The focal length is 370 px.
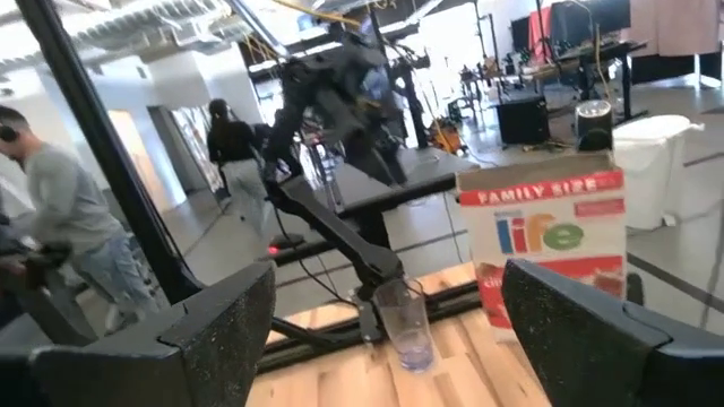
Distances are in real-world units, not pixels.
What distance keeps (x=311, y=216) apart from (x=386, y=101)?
0.282 m

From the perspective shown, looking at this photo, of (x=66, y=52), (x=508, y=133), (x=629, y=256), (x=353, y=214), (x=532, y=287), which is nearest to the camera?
(x=532, y=287)

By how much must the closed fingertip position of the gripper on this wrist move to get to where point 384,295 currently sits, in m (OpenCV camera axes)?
(0.033, 0.141, 0.543)

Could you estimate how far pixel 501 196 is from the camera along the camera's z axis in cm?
49.3

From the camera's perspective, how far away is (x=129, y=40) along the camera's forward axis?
186.53 inches

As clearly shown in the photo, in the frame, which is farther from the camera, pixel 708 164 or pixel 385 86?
pixel 708 164

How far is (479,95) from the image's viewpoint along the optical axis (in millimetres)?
4802

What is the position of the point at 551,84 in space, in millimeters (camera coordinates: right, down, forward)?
(2426, -1535, 4595)

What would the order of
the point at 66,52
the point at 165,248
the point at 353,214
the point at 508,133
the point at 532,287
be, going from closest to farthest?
the point at 532,287 → the point at 66,52 → the point at 165,248 → the point at 353,214 → the point at 508,133

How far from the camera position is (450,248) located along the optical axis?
2.791 metres

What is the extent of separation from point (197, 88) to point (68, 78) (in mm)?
4966

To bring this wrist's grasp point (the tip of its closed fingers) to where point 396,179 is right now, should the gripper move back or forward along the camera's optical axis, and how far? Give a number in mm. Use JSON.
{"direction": "forward", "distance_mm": 484}

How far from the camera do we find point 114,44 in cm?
472.9

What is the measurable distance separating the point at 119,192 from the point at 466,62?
192.36 inches

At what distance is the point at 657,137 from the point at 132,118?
555.8 centimetres

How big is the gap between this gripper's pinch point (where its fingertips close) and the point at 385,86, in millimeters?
496

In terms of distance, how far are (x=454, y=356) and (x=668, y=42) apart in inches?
220.34

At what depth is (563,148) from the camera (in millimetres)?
3981

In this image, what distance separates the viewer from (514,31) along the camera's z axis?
458.6 cm

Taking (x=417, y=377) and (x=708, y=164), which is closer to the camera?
(x=417, y=377)

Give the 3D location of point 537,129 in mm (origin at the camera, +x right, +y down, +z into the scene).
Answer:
(2120, -906, 4331)

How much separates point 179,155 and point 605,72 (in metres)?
5.718

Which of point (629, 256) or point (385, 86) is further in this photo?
point (629, 256)

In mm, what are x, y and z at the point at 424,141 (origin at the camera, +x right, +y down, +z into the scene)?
(287, -280, 1611)

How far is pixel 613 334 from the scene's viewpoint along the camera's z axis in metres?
0.068

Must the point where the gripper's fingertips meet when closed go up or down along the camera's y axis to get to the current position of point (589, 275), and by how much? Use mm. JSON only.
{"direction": "down", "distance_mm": 82}

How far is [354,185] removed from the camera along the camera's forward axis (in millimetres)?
1324
